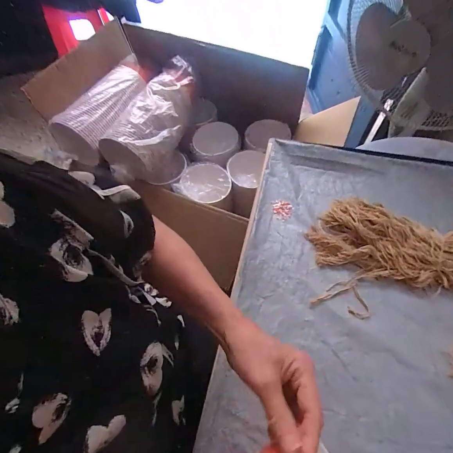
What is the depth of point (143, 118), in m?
0.83
